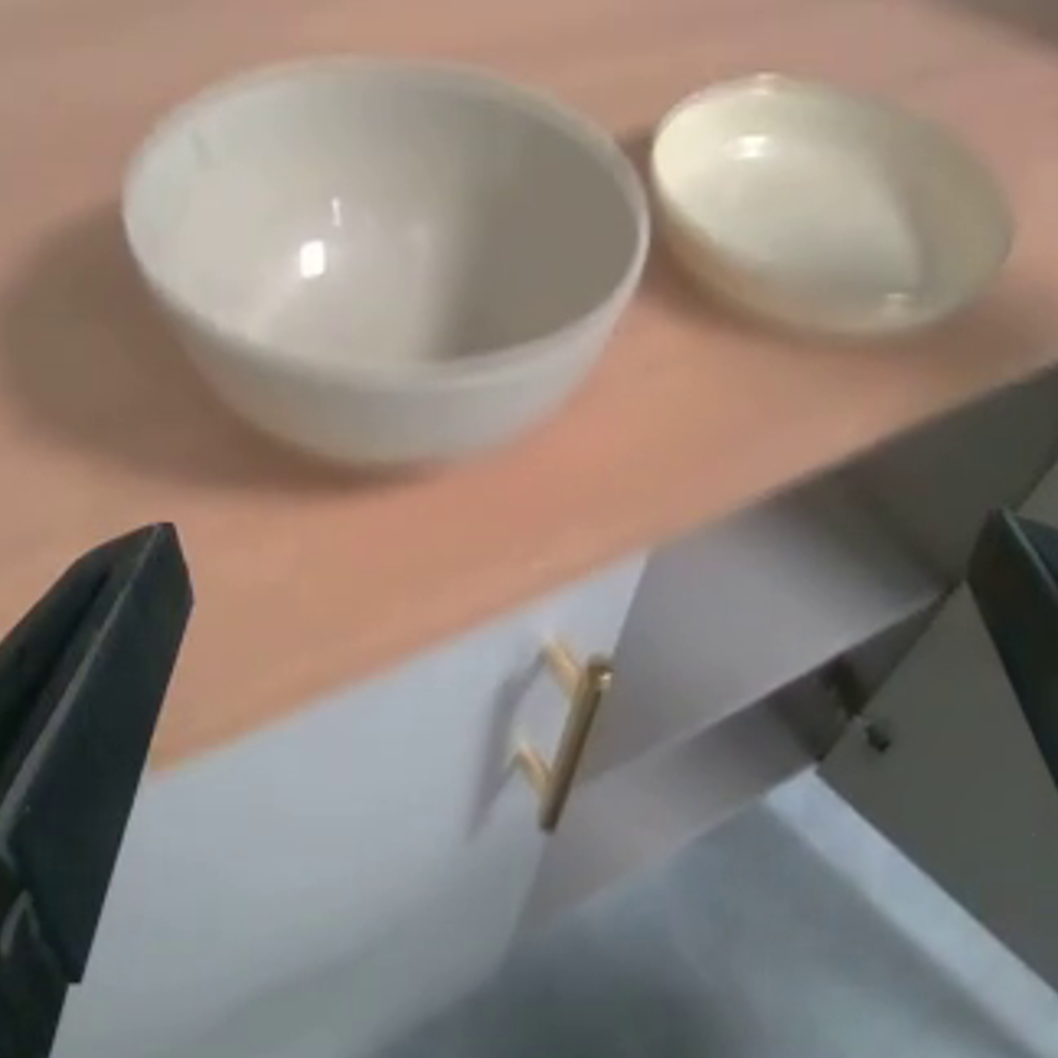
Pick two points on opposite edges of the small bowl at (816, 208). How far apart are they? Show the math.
True span ≈ 14.0 cm
Edge pixels: (652, 163), (1001, 260)
Span in pixels = sqrt((1001 - 652)^2 + (260 - 163)^2) = 362 px
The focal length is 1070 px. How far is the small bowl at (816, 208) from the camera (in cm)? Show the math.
Distance from the camera = focal length * true span / span in pixels = 1070 * 14.0 / 362 = 41.4 cm
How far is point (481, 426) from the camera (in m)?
0.30
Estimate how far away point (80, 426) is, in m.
0.33
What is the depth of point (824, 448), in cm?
37.2
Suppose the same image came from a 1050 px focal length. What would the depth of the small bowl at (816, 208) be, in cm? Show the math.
Distance from the camera = focal length * true span / span in pixels = 1050 * 14.0 / 362 = 40.6 cm
